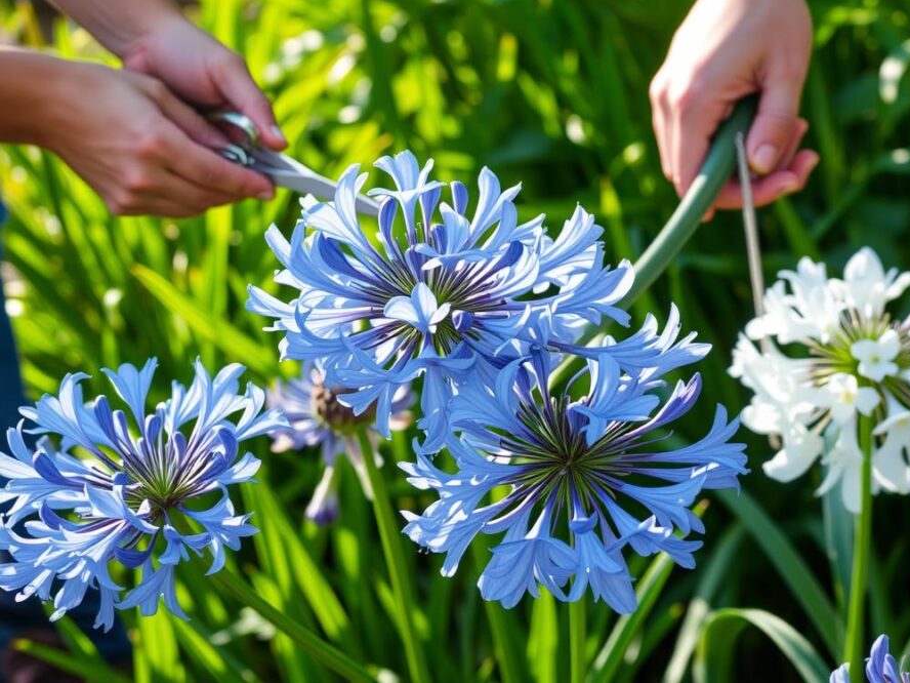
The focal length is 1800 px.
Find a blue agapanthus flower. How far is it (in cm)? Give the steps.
Pixel: (430, 287)
Endpoints: (248, 306), (628, 269)
Size in pixels = √((628 − 248)² + (306 − 269)²) = 382 px
Actual size ≈ 18.2 cm
Depth = focal length × actual size / size in pixels = 1800 × 18.2 / 382 = 85.8 cm
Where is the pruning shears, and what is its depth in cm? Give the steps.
Pixel: (277, 162)
Endpoints: (208, 118), (376, 214)
Size in pixels = √((376 − 208)² + (214 − 118)²) = 193 px
Actual size ≈ 13.2 cm
Depth = focal length × actual size / size in pixels = 1800 × 13.2 / 193 = 123.1 cm
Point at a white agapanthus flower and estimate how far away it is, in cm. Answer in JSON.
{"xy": [862, 373], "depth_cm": 109.4}
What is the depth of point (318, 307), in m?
0.866
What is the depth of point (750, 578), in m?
1.539
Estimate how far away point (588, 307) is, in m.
0.850
